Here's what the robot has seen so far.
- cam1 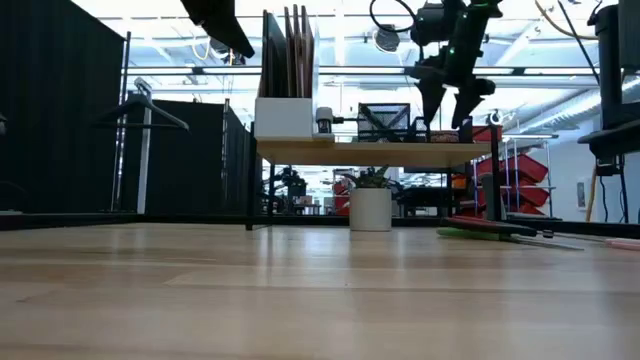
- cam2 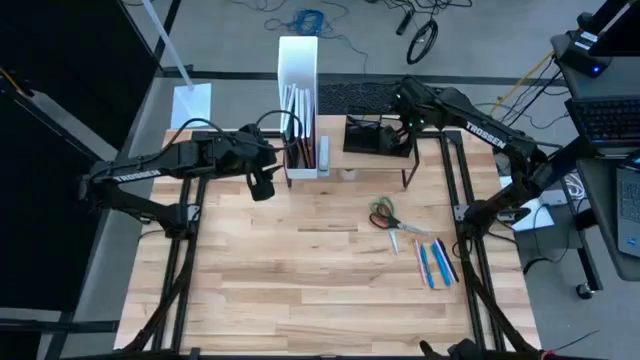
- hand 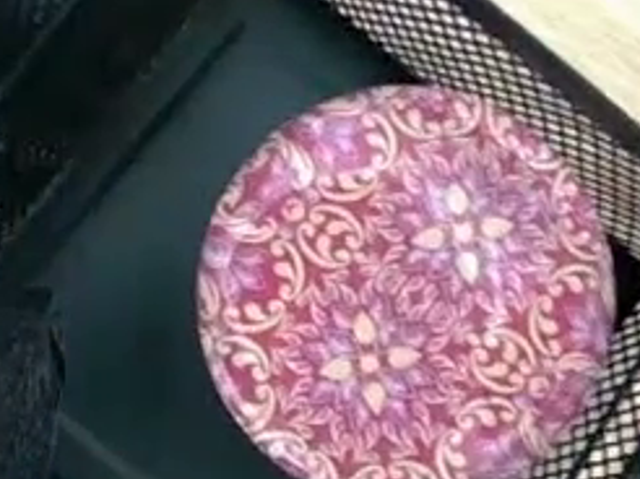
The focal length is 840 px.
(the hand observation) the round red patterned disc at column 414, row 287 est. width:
6.2 cm
